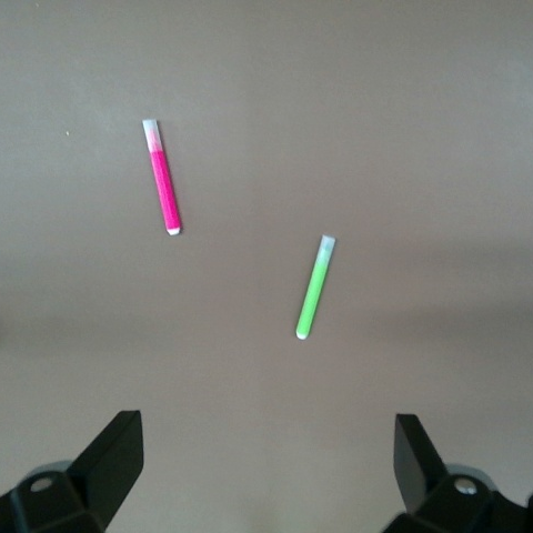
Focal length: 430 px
### Reading the picture like a line of English text, which of the green pen at <327, 241> or the magenta-pink pen at <173, 224> would you reach last?
A) the green pen
B) the magenta-pink pen
A

### Sweeping the gripper from the image's right edge toward its left edge, which object does it meet first, the green pen at <327, 241> or the magenta-pink pen at <173, 224>?
A) the magenta-pink pen
B) the green pen
B

